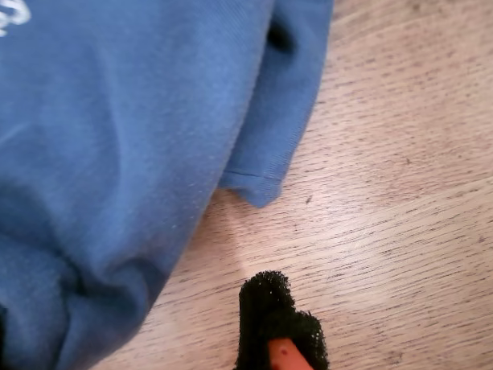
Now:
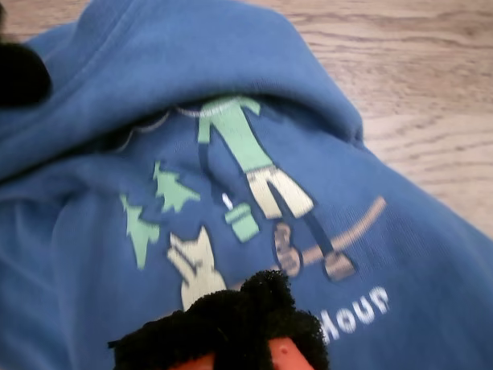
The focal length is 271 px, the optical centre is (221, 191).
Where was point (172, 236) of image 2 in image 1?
out of view
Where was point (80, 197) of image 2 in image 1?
out of view
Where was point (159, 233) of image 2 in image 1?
out of view
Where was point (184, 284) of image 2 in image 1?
out of view
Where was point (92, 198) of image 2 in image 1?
out of view
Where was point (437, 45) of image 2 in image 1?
out of view
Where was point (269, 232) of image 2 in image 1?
out of view
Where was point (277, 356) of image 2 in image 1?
on the gripper
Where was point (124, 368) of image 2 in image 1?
on the gripper
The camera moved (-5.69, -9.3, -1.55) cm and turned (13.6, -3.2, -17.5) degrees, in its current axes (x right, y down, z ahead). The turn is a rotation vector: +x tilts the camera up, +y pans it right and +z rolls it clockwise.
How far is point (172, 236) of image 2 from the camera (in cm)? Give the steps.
Match in image 1: out of view, so can't triangulate
Depth ≈ 12.7 cm
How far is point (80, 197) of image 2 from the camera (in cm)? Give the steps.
Match in image 1: out of view, so can't triangulate
Depth ≈ 14.4 cm
